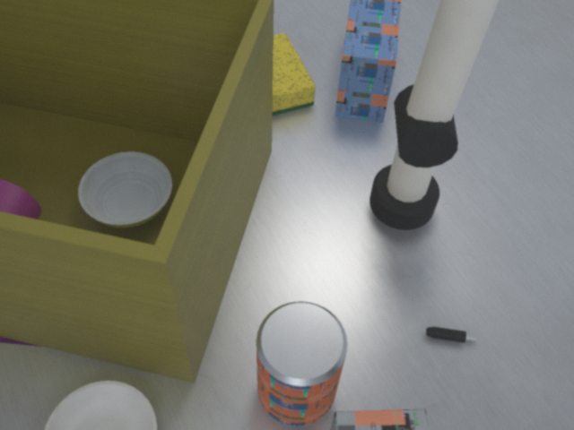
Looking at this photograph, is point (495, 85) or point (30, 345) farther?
point (495, 85)

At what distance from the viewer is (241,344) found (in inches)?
24.75

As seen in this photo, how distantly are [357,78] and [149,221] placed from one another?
0.293 metres

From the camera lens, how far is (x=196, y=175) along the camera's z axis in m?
0.469

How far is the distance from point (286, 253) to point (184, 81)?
0.219 meters

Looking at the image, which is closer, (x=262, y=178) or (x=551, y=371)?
(x=551, y=371)

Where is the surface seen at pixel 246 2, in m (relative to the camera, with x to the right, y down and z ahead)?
(-0.038, -0.198, 0.595)

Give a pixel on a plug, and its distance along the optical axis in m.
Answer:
(449, 334), 0.629 m

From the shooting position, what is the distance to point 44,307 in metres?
0.539

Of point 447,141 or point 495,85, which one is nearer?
point 447,141

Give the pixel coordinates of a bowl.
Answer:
(125, 189)

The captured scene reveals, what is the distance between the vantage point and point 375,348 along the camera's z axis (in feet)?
2.067

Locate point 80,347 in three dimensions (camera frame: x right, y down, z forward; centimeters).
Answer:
(-19.3, 12.3, 59.7)

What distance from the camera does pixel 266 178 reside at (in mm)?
750

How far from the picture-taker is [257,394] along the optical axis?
60.0cm

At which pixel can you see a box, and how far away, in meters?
(369, 59), 0.729 meters

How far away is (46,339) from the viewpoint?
1.972ft

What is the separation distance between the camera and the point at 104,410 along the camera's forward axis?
58.2 centimetres

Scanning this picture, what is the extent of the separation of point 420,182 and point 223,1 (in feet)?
0.874

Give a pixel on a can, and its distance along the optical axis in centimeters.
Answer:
(300,362), 50.4 centimeters

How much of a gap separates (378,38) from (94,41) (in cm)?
32.0
